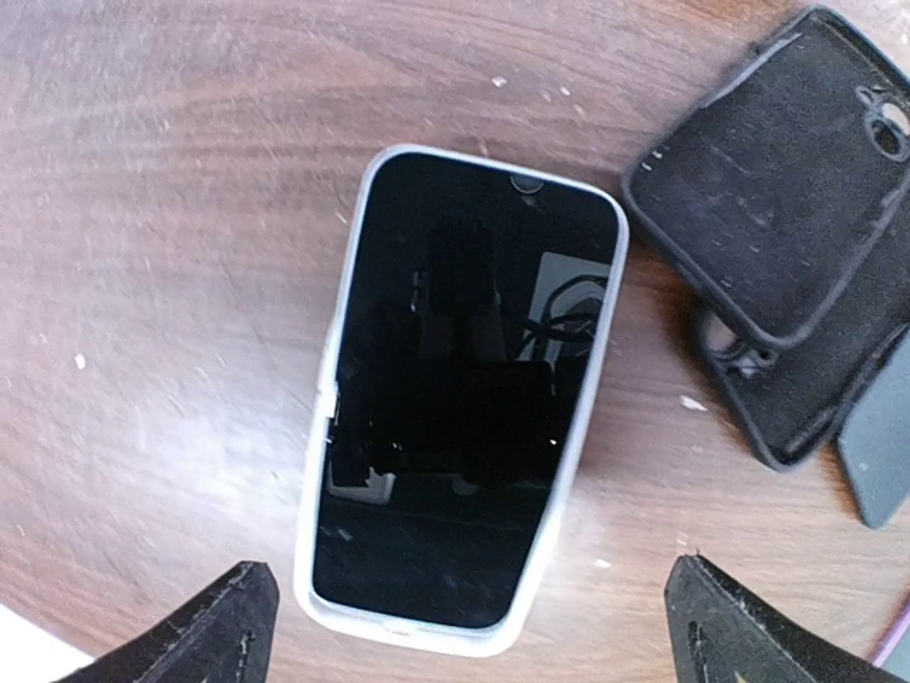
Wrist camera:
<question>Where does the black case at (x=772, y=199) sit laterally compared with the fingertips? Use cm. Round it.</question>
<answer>To line the gripper up with the black case, it needs to move 10 cm to the right.</answer>
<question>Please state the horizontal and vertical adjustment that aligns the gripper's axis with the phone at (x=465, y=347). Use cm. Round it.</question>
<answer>The lateral and vertical move bringing the gripper in line with the phone at (x=465, y=347) is 0 cm to the left and 3 cm up.</answer>
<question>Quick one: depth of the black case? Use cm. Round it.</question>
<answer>The black case sits 13 cm from the camera.</answer>
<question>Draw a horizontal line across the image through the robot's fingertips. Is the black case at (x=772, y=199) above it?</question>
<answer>Yes.</answer>
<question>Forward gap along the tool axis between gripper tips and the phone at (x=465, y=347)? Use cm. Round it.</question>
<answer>In the pointing direction, the distance still to close between the jaws and the phone at (x=465, y=347) is 5 cm.</answer>
